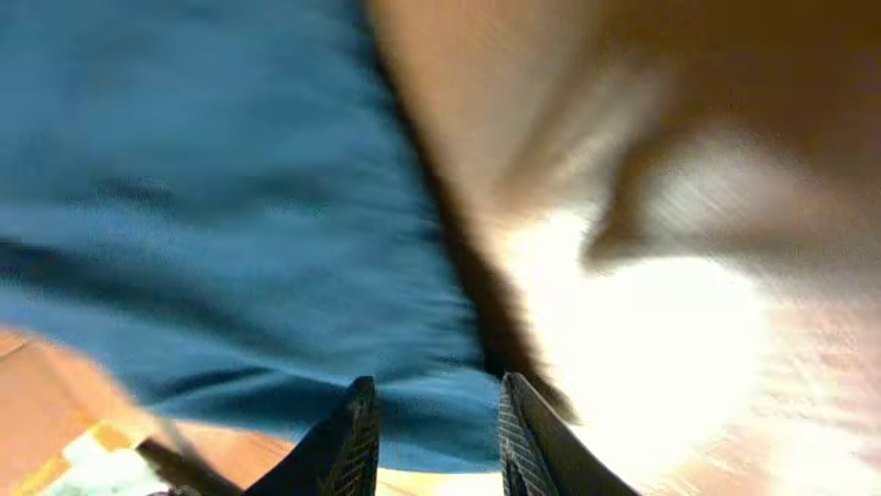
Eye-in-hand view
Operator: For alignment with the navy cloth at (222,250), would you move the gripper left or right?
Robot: I'd say left.
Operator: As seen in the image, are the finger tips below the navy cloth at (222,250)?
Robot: Yes.
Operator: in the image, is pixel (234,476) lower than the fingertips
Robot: Yes.
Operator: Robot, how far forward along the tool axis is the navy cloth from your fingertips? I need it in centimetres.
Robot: I'd say 7.5 centimetres.
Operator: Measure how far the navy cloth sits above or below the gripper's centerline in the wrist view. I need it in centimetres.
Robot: A correction of 0.2 centimetres up.
